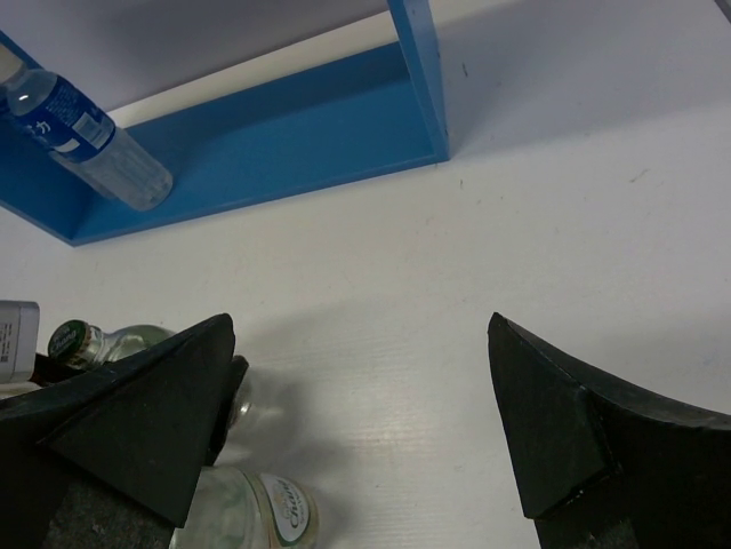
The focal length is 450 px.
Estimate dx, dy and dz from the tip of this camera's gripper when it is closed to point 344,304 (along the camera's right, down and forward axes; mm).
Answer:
(-22, 11, 259)

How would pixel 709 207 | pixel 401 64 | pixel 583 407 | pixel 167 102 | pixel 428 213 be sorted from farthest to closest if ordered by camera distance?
pixel 167 102 → pixel 401 64 → pixel 428 213 → pixel 709 207 → pixel 583 407

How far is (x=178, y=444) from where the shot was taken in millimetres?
110

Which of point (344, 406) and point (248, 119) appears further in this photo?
point (248, 119)

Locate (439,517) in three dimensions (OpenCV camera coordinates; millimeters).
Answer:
(44, 168, 305)

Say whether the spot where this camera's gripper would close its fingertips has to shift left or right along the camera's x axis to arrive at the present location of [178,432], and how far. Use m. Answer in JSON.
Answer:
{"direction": "left", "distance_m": 0.043}

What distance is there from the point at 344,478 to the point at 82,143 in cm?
41.9

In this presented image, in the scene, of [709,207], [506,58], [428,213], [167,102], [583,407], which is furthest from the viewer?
[167,102]

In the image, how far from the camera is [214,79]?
0.661m

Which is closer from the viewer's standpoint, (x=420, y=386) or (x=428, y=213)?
(x=420, y=386)

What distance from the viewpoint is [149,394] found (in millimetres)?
96

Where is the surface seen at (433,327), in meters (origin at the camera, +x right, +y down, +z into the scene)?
(0.048, 0.046, 0.370)

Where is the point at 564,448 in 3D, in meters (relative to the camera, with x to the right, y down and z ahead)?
(0.038, 0.035, 0.088)

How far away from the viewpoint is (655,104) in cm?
39.4

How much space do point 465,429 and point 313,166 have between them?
313 millimetres

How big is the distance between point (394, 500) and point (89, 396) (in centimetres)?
28.5

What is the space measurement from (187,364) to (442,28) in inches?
21.61

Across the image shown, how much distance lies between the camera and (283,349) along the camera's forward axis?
41.0 cm

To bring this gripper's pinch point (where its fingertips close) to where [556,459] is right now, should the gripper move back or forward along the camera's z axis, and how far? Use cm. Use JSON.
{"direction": "back", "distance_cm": 5.7}

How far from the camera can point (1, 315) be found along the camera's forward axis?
0.227 meters

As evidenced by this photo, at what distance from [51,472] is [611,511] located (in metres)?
0.088

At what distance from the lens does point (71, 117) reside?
1.452 ft

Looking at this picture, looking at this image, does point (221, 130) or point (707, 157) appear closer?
point (707, 157)

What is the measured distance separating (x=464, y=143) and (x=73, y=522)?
0.432m

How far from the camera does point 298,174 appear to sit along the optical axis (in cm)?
49.5

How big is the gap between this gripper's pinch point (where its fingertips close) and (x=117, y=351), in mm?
209

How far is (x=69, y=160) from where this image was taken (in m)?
0.475
